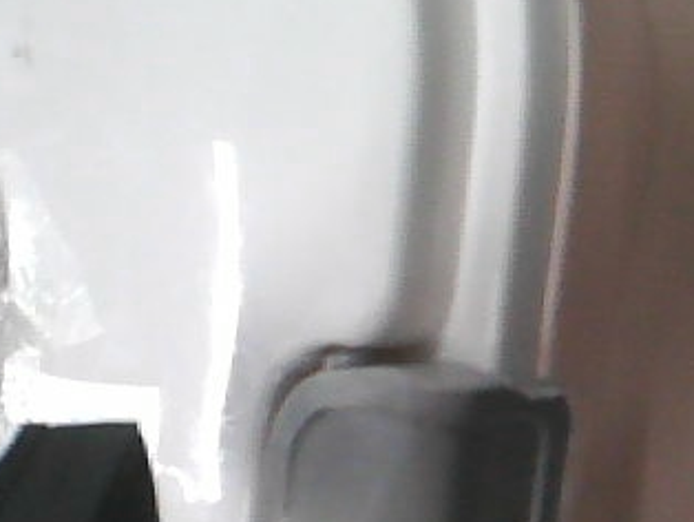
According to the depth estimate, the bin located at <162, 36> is 152 millimetres from the camera.
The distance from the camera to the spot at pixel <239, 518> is 143 millimetres.
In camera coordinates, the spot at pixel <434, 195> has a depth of 119 millimetres.
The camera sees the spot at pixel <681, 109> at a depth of 167 millimetres.
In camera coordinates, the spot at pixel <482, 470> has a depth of 116 millimetres.
